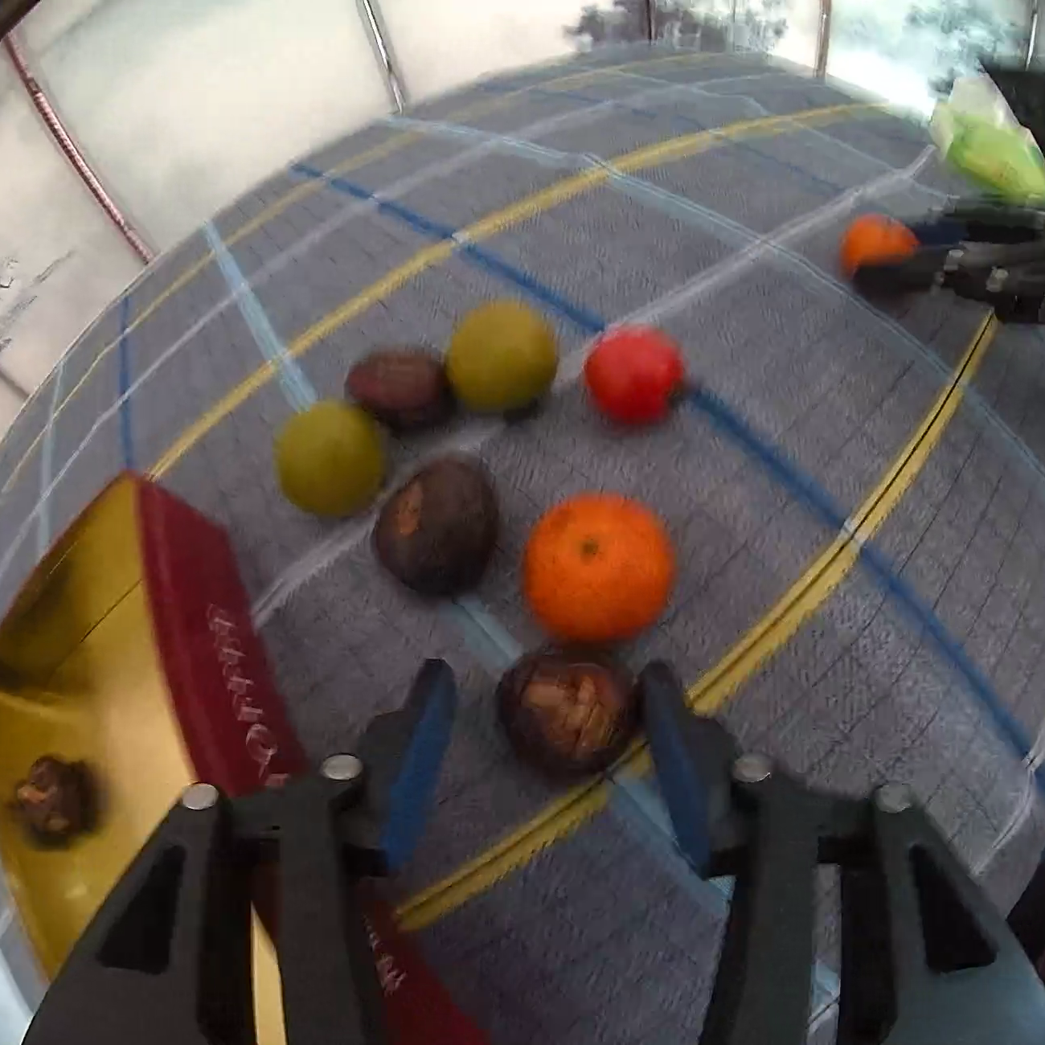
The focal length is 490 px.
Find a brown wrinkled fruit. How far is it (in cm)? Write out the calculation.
Position in the image: (567, 716)
Endpoints: (497, 714), (636, 714)
Size in the image = 636 - 497 = 139 px
True size ~ 3.4 cm
Distance = focal length * true size / size in the image = 490 * 3.4 / 139 = 12.0 cm
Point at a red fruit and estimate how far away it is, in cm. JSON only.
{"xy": [635, 374], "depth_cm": 13.9}
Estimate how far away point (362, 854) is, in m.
0.06
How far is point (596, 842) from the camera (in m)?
0.11
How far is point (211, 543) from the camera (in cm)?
15.0
